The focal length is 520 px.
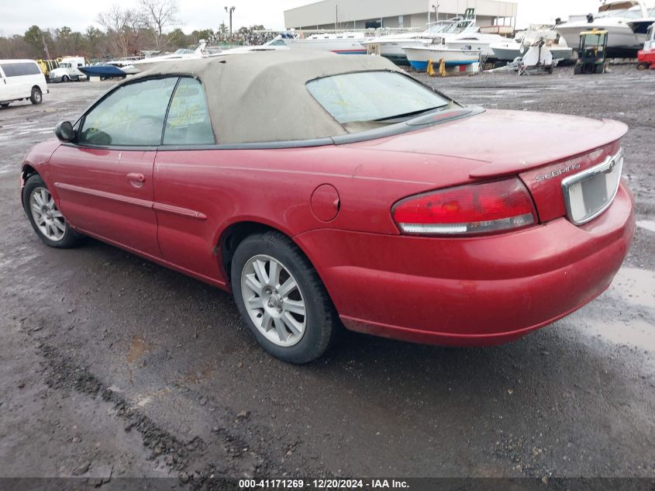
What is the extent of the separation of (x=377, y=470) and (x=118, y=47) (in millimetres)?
76569

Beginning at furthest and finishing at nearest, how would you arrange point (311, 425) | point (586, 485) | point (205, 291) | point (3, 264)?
point (3, 264) > point (205, 291) > point (311, 425) > point (586, 485)

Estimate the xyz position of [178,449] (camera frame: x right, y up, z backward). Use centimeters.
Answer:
(-66, -90, -228)

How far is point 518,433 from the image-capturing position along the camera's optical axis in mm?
2273

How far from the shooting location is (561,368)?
2.70 meters

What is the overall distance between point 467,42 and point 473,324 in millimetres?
31808

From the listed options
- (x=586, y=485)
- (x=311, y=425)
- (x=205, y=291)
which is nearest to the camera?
(x=586, y=485)

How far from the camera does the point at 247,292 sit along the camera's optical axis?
9.71 ft

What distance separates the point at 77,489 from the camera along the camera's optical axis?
2.09 m

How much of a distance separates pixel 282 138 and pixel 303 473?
1.61m

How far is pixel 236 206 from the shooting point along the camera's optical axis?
2736mm

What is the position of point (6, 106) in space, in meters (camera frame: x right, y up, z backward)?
(-15.08, 6.52, -24.25)

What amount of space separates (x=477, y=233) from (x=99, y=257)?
12.0 feet

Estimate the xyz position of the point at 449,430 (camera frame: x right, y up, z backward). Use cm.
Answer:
(55, -83, -231)

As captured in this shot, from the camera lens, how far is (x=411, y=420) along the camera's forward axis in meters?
2.38

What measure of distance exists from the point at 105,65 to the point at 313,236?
43191mm

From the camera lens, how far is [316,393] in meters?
2.61

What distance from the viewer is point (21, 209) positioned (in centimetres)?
639

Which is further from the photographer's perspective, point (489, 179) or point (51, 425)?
point (51, 425)

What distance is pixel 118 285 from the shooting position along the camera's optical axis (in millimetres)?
4000

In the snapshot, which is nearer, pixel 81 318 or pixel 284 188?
pixel 284 188

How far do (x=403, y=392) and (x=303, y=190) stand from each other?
112cm

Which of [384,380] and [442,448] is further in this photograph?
[384,380]
